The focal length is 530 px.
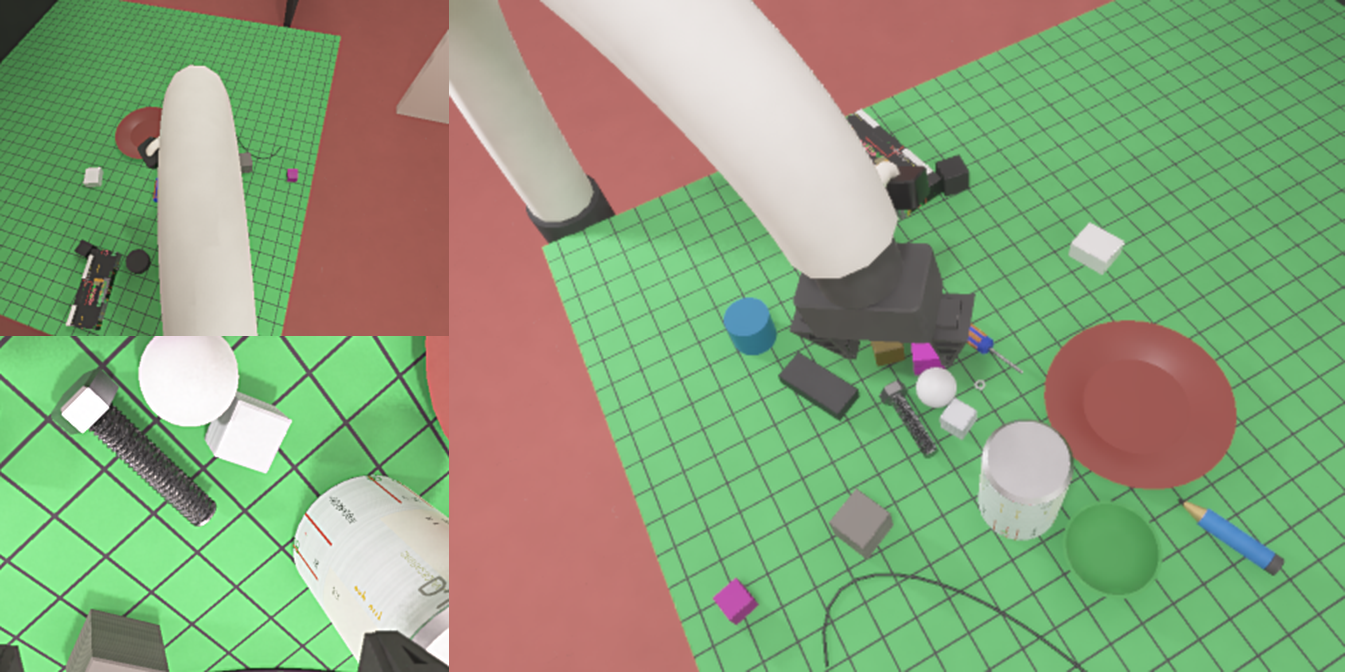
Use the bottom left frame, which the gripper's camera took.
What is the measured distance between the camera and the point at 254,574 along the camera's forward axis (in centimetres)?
29.0

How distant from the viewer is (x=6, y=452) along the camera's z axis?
0.229 m

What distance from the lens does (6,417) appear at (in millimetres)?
223

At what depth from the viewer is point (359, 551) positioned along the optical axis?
0.749 feet

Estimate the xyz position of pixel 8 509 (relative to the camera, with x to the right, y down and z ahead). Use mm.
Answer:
(-99, 3, 241)

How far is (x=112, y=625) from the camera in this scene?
0.879 feet

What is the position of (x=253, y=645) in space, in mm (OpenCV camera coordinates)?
(17, 85, 312)

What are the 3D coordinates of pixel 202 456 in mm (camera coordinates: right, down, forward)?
(-11, -23, 252)

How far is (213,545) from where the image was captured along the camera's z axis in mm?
275

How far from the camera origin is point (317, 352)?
0.800 feet

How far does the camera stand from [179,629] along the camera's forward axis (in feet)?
0.964

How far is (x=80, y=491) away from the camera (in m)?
0.245
